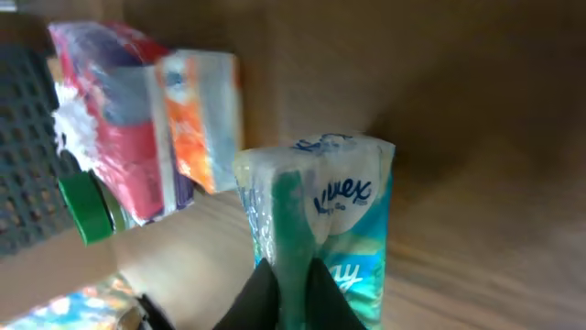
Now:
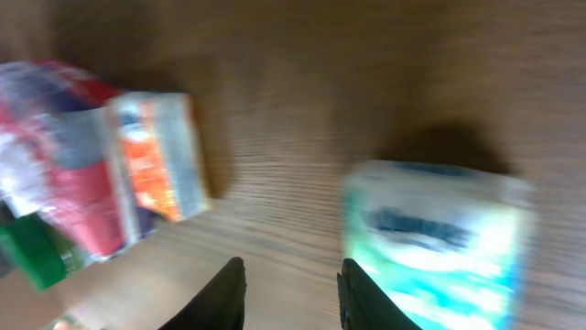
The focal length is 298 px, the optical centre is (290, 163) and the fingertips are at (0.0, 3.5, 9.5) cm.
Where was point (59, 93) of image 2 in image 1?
[113, 50]
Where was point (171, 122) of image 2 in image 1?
[212, 83]
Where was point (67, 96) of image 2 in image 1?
[120, 53]
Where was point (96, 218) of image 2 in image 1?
[137, 180]
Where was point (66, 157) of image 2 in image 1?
[111, 113]
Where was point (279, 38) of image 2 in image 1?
out of view
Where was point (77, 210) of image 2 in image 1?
[118, 169]
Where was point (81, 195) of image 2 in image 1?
[121, 154]
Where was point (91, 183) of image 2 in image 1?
[133, 143]
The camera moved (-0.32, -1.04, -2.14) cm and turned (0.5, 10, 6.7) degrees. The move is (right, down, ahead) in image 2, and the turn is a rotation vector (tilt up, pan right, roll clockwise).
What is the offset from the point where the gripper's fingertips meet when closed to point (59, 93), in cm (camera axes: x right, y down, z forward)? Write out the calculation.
In image 1: (113, 50)
Lens distortion: small
Without the rotation = (113, 50) rotated by (-0.5, -10, -6.7) degrees = (20, 65)
Shift in x = 20 − 59 = -39 px
Pixels from centre = 20 − 290 = -270 px
Depth = (focal length × move right − pixels from centre × move ahead) ÷ shift = (298 × (-0.32) − (-270) × (-2.14)) ÷ (-39) = (-95.36 − 577.8) ÷ (-39) = -673.16 ÷ (-39) = 17.3 cm
Right of the camera ≈ -13.6 cm
Down from the camera ≈ -4.1 cm
From the fingertips = (right, down, depth) − fingertips = (-13.6, -4.1, 17.3) − (0.0, 3.5, 9.5) = (-13.6, -7.6, 7.8) cm
Would closing now pinch that exact spot? no
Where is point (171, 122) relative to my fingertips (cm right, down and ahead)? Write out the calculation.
In image 1: (212, 83)
Lens distortion: small
Without the rotation = (212, 83) rotated by (-0.5, -10, -6.7) degrees = (144, 94)
Shift in y = 94 − 122 = -28 px
Pixels from centre = 94 − 163 = -69 px
Depth = (focal length × move down − pixels from centre × move ahead) ÷ shift = (298 × (-1.04) − (-69) × (-2.14)) ÷ (-28) = (-309.92 − 147.66) ÷ (-28) = -457.58 ÷ (-28) = 16.3 cm
Right of the camera = (x − centre x) × depth ÷ focal length = (171 − 290) × 16.3 ÷ 298 = -6.5 cm
Down from the camera = (y − centre y) × depth ÷ focal length = (122 − 163) × 16.3 ÷ 298 = -2.2 cm
From the fingertips = (right, down, depth) − fingertips = (-6.5, -2.2, 16.3) − (0.0, 3.5, 9.5) = (-6.5, -5.7, 6.8) cm
Would closing now pinch that exact spot? no
